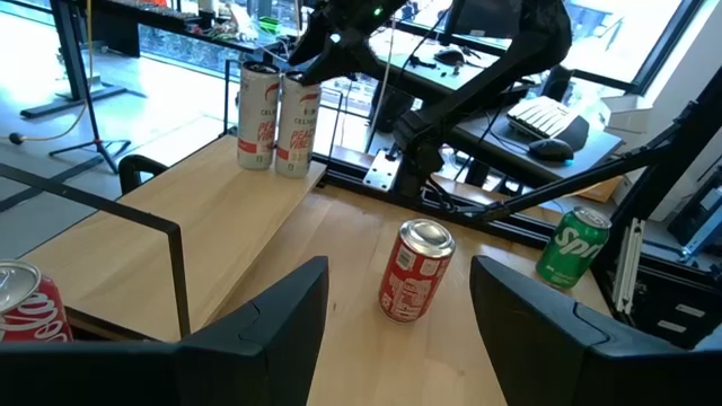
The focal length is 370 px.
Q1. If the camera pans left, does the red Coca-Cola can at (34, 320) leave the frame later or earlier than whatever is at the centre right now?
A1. later

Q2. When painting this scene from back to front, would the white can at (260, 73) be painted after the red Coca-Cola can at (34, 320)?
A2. no

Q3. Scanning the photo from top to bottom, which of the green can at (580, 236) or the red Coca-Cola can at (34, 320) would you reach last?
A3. the red Coca-Cola can

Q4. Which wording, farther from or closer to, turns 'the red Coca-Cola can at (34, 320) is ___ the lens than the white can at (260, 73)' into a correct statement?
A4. closer to

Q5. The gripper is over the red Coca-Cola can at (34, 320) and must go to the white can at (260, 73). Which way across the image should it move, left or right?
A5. right

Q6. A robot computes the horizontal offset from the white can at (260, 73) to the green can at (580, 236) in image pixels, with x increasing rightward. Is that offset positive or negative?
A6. positive

